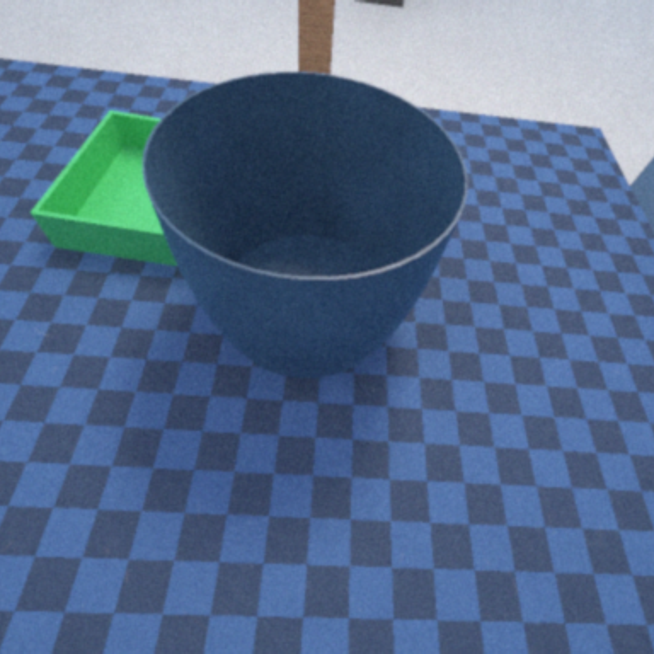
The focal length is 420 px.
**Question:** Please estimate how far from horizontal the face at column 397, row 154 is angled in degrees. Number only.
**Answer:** 88

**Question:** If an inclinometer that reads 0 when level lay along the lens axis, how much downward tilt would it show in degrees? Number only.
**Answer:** 58

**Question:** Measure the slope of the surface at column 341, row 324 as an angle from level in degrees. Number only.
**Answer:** 87

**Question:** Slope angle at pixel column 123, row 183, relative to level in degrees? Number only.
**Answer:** 0

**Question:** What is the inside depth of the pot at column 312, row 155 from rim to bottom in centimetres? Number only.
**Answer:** 14.6

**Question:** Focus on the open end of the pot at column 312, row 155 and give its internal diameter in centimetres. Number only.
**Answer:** 18.9

